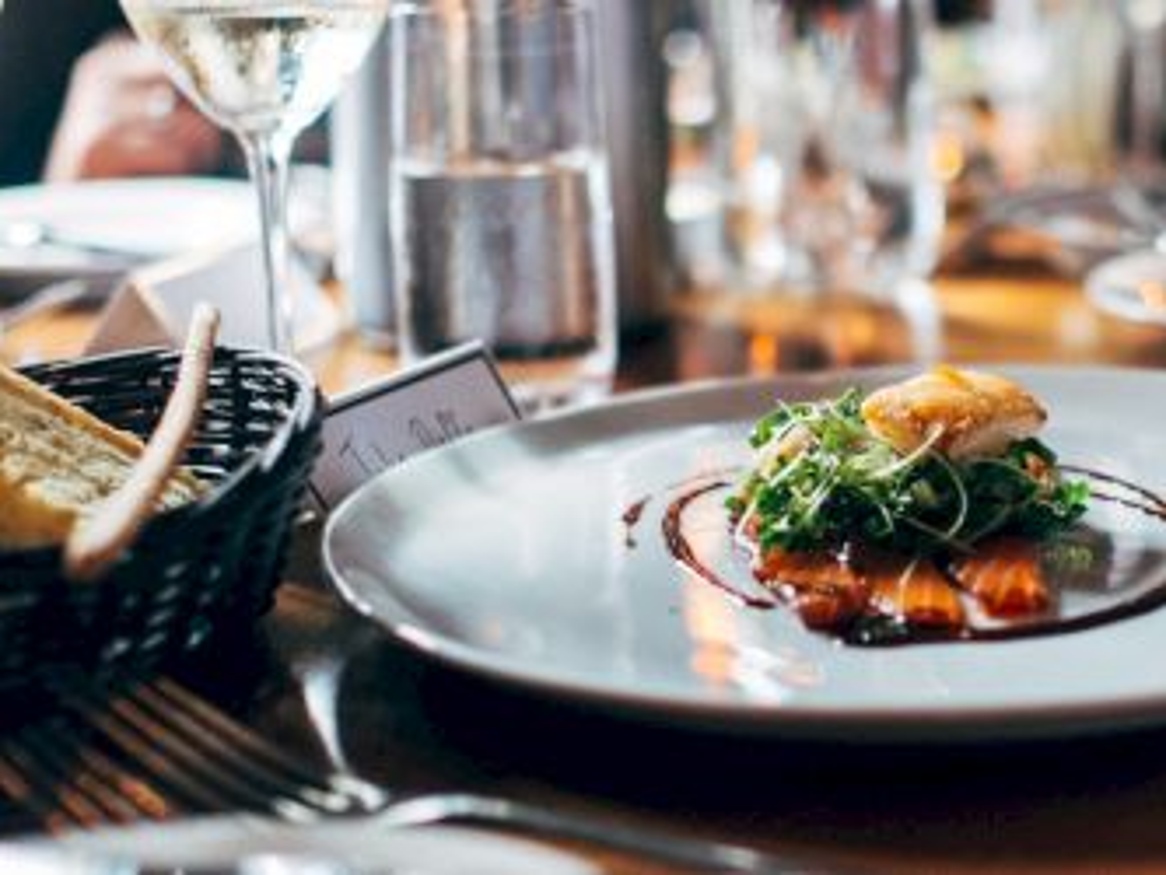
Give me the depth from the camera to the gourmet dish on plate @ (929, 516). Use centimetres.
75.8 centimeters
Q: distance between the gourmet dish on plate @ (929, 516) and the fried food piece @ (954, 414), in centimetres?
3.7 centimeters
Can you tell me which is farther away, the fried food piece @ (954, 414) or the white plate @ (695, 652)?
The fried food piece
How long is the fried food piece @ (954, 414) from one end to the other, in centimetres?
4.4 centimeters
